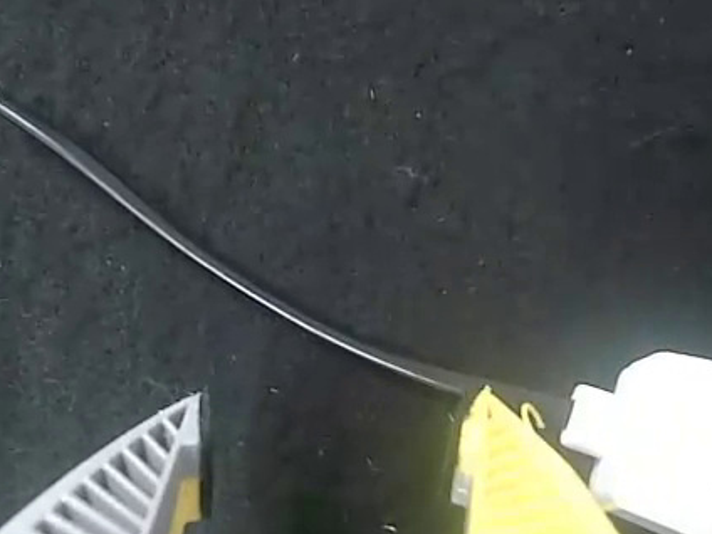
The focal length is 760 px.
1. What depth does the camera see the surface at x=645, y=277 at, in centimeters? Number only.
14.9
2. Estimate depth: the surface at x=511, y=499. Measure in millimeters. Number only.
99
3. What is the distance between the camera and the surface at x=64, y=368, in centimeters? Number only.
14.4
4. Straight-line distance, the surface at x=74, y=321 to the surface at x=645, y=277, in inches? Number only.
4.3
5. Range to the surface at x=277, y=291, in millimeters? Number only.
149
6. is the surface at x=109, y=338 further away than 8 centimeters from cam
yes
